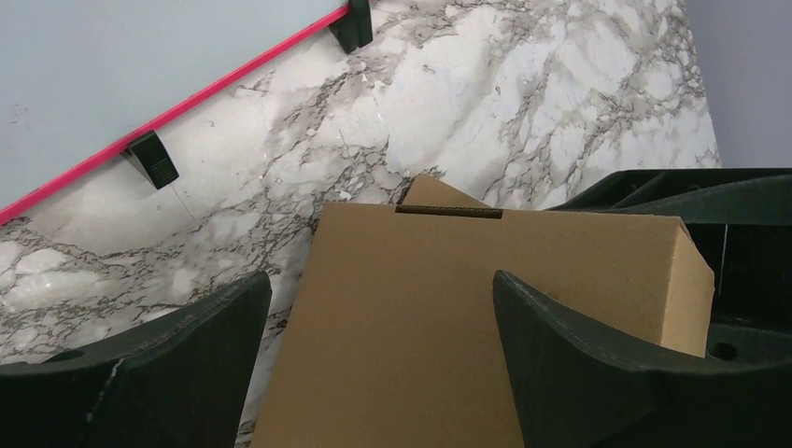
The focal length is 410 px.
[request] Moving the whiteboard at (106, 60) toward the cardboard at (391, 378): is that a move to the left or to the right in this view?
[reply] right
[request] Up or down: where is the whiteboard at (106, 60) in the image relative to the cardboard at (391, 378)?
[reply] up
